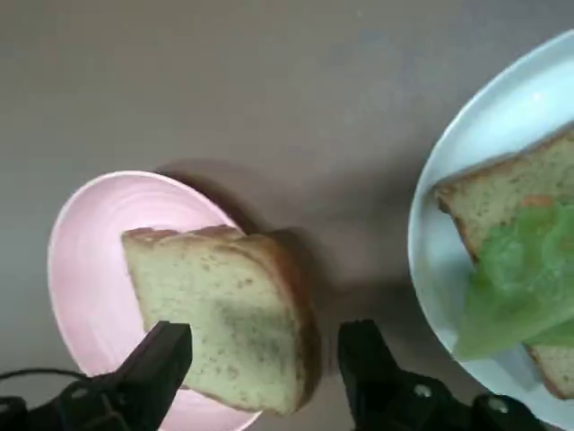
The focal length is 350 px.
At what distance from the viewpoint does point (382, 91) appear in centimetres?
18.3

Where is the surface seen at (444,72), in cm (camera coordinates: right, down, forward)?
(7.7, -7.3, 17.1)

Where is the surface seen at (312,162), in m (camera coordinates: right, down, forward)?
(0.013, -0.033, 0.205)

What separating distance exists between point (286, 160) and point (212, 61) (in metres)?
0.078

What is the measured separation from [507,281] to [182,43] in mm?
222

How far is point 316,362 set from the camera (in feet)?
0.601

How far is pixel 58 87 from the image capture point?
26.5 centimetres

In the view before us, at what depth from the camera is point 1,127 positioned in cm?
29.7

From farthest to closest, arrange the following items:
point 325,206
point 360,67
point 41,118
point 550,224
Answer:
1. point 41,118
2. point 325,206
3. point 360,67
4. point 550,224

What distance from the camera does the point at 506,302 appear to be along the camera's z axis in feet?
0.442

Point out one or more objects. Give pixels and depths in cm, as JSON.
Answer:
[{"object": "white plate", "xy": [440, 261], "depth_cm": 17.4}, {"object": "bread", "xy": [223, 314], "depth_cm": 19.6}, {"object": "pink plate", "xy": [90, 269], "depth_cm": 27.6}]

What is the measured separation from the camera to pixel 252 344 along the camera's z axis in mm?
188

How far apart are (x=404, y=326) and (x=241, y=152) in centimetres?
14.5

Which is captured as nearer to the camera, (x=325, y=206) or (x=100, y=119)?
(x=325, y=206)

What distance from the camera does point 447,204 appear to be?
6.29 inches

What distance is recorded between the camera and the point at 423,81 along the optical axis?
17.5 centimetres

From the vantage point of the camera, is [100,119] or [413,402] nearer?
[413,402]

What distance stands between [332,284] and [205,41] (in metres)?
0.170
